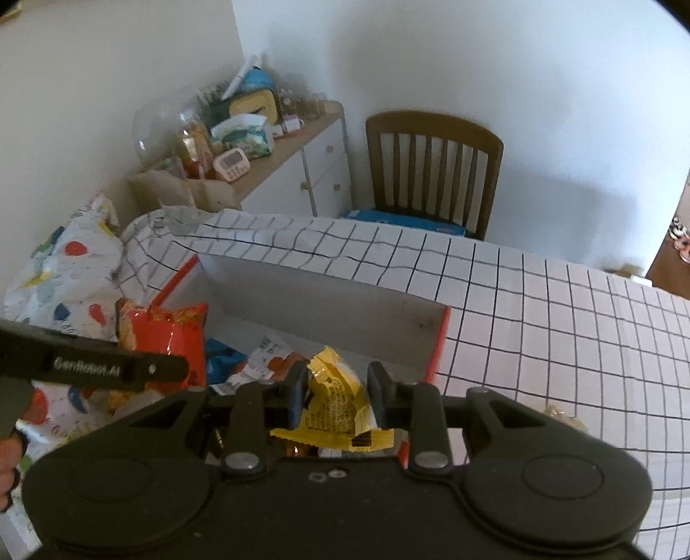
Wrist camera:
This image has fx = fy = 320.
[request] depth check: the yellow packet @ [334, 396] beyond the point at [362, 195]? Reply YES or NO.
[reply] NO.
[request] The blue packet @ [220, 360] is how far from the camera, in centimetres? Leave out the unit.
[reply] 31.7
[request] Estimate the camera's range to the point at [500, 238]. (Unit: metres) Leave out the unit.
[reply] 1.036
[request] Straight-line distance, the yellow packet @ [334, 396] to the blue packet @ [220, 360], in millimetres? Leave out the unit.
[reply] 229
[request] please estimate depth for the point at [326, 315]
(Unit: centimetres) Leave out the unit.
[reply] 31.1
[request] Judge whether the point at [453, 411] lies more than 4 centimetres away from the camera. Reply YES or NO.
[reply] YES.
